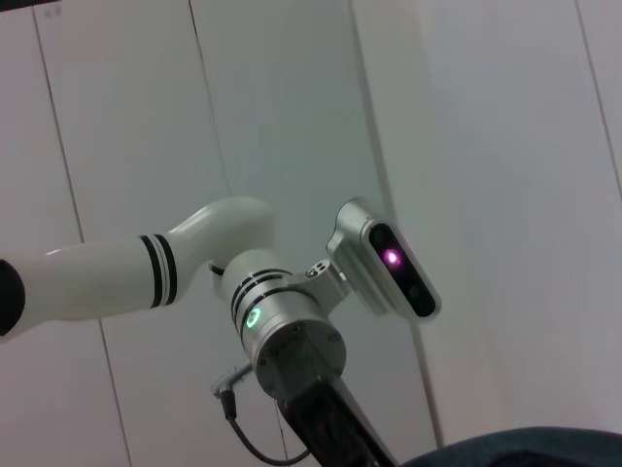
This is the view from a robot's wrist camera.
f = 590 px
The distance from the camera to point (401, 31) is 114 cm.
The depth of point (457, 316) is 114 cm.
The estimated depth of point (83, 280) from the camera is 41 cm.
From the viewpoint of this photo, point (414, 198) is 124 cm away.
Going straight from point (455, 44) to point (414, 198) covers 41 cm.
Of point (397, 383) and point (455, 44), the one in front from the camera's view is point (455, 44).
